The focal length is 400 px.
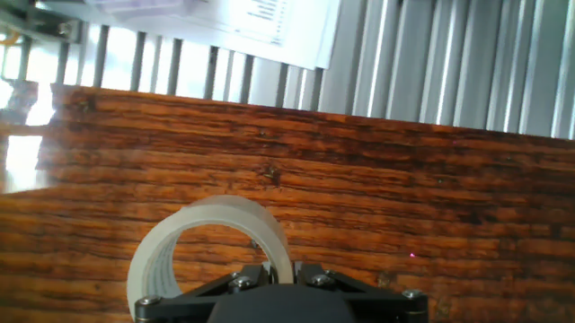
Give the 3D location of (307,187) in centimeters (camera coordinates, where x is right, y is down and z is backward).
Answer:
(2.0, 3.4, -46.0)

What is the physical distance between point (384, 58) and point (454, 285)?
27.4 centimetres

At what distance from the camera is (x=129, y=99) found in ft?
1.468

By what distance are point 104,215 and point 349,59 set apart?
1.064 ft

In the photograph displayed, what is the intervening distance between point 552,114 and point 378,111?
0.673 feet

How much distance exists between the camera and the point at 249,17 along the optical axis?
17.83 inches

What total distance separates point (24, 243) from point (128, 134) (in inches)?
6.42

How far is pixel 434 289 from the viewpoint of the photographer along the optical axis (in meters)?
0.470

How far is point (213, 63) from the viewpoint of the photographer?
45.4 cm

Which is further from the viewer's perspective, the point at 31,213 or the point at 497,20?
the point at 497,20

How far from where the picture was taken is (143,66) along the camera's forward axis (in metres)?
0.450

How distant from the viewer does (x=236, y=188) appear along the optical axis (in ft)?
1.495

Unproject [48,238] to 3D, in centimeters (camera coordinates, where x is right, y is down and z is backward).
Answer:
(-26.3, 8.8, -44.5)

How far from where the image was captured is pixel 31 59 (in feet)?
1.449

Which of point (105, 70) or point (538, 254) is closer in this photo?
point (105, 70)

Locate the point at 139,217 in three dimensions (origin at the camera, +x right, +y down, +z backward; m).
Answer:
(-0.166, 0.066, -0.450)

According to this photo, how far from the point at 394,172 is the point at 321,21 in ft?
0.629

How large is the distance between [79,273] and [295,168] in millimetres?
263

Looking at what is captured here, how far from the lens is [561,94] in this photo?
0.477 metres

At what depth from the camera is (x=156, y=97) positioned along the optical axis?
449mm

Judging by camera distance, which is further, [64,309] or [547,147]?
[547,147]
